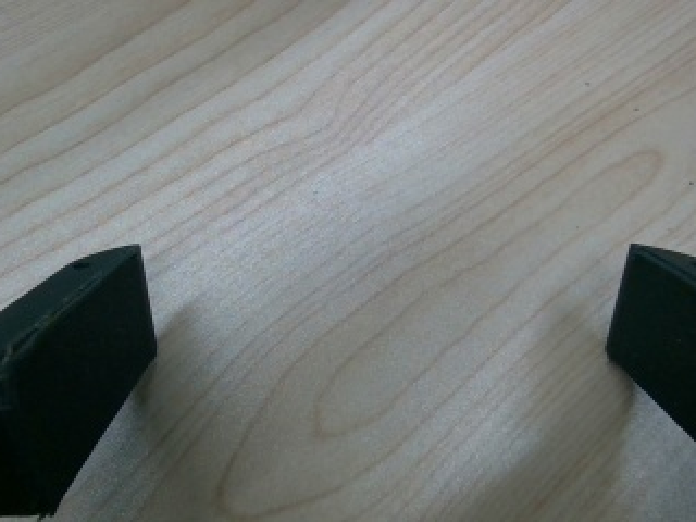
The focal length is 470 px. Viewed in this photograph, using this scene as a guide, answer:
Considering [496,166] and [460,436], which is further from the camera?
[496,166]

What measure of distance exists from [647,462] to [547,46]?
0.090 meters

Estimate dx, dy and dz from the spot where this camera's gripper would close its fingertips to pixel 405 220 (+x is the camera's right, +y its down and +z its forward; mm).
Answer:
(3, -10, -21)

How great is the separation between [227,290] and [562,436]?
0.200ft

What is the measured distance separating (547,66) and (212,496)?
110 millimetres

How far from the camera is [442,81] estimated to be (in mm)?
106

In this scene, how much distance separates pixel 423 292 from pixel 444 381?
16 mm

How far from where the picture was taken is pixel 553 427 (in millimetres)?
76

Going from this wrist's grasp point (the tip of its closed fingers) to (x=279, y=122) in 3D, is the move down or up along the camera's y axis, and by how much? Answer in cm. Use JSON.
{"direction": "up", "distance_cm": 3.1}

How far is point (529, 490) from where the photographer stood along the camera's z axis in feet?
0.237

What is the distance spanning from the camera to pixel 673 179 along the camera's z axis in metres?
0.096

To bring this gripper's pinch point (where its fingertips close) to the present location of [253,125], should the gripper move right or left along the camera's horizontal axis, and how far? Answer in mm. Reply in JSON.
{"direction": "left", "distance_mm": 28}

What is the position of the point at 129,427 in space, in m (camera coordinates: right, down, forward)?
(-0.035, 0.027, 0.074)

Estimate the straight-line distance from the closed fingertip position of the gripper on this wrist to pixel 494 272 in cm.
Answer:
3.1

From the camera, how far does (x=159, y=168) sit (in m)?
0.094

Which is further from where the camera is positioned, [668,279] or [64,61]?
[64,61]

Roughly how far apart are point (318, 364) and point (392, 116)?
0.055 metres

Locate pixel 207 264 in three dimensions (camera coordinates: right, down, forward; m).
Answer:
(-0.026, 0.001, 0.086)

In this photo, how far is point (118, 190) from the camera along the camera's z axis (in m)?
0.092

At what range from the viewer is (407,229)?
0.090 m

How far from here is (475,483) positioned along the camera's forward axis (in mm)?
72

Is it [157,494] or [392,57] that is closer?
[157,494]

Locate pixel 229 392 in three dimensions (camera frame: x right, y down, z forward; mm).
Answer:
(-19, 22, 77)

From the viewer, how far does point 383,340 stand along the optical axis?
81 mm
